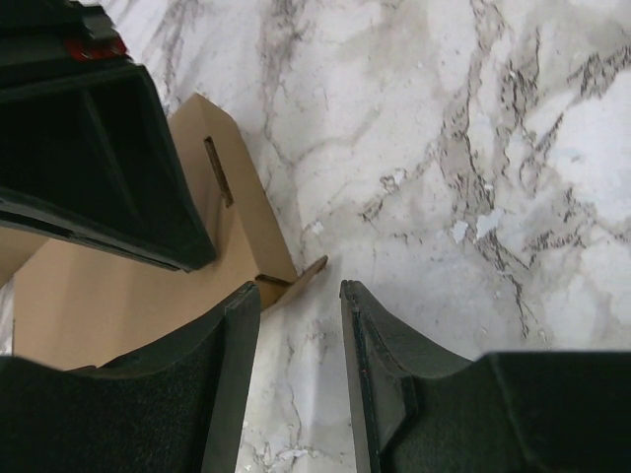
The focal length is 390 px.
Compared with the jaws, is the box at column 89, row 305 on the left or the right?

left

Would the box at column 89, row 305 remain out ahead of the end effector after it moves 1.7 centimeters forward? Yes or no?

yes

